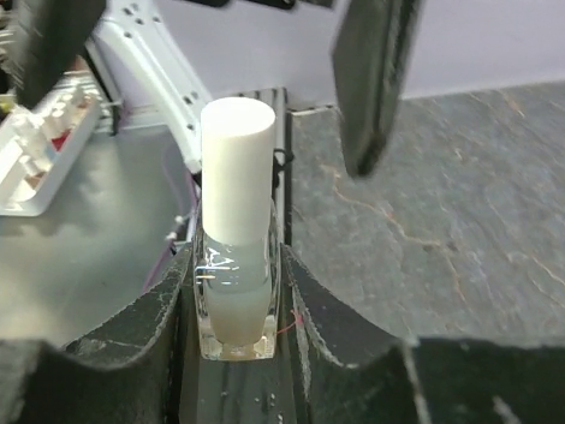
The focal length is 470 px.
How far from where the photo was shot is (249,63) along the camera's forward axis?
76.3cm

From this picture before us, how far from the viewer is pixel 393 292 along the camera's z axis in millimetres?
526

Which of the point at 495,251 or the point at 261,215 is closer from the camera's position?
the point at 261,215

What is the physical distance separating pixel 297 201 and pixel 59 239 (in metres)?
0.34

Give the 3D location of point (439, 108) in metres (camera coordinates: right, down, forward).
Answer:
(0.232, -0.154, 0.711)

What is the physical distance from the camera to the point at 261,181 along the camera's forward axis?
0.10 meters

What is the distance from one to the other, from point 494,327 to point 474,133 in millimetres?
290

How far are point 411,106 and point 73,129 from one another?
1.780ft

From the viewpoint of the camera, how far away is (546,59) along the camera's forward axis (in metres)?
0.75

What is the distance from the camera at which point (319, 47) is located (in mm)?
741

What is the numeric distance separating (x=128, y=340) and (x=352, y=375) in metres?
0.04

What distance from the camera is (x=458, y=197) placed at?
59.7 cm

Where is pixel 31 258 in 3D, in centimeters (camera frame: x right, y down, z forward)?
(-34.9, 6.6, 63.0)

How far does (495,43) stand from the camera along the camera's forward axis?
734 mm

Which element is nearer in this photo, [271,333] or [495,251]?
[271,333]

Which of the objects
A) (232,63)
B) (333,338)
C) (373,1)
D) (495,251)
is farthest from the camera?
(232,63)

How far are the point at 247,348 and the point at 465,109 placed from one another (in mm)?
668

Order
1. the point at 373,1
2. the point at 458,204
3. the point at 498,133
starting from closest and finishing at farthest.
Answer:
the point at 373,1
the point at 458,204
the point at 498,133

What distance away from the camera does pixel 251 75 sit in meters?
0.78

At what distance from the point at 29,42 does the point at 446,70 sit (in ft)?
2.55

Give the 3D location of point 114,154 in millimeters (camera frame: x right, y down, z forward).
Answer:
(-277, -95, 754)

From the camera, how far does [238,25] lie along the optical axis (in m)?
0.71

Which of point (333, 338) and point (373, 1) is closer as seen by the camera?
point (333, 338)
